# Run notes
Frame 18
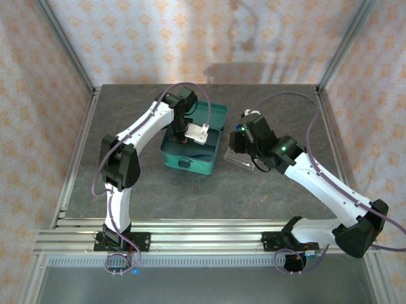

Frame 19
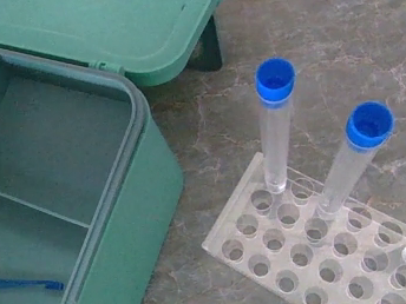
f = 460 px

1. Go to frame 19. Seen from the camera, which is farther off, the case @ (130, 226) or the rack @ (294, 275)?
That's the rack.
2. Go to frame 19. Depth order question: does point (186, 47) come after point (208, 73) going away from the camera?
no
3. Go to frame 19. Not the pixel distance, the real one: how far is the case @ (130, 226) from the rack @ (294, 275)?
About 4.9 inches.
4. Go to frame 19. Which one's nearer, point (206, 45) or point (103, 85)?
The nearer one is point (103, 85).
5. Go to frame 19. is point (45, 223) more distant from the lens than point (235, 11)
no
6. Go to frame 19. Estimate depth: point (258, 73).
Maybe 7.7 inches.
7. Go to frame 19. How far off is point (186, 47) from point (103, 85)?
I get 2.1 inches.
